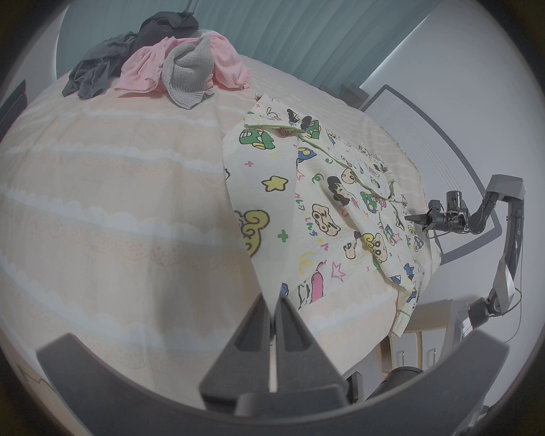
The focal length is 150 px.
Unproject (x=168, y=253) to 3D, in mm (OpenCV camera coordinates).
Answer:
(-77, 26, 94)

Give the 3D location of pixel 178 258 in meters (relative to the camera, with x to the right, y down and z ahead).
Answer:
(-0.070, 0.030, 0.096)

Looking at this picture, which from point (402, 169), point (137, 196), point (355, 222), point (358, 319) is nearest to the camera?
point (137, 196)

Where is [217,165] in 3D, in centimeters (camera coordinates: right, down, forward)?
(-5.9, -5.8, 15.1)

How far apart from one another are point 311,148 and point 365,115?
0.905 metres

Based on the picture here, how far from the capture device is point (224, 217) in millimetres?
127

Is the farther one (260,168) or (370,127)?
(370,127)

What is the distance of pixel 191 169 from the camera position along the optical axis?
13.4cm

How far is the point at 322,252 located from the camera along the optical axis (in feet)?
0.493

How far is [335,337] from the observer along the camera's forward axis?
118 mm

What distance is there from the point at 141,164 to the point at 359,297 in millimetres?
288

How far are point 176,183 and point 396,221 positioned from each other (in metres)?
0.410

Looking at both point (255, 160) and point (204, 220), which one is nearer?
point (204, 220)

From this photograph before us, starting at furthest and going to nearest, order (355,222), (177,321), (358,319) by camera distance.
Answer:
(355,222) > (358,319) > (177,321)

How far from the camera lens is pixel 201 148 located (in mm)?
152

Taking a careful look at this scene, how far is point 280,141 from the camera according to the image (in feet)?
0.572

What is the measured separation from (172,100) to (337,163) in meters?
0.320

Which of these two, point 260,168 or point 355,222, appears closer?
point 260,168

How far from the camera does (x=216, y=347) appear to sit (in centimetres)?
7.9

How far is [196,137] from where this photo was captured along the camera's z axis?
156mm

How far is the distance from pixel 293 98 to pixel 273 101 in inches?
8.15

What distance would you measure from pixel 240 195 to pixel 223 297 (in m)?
0.083

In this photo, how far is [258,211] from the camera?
0.116 m
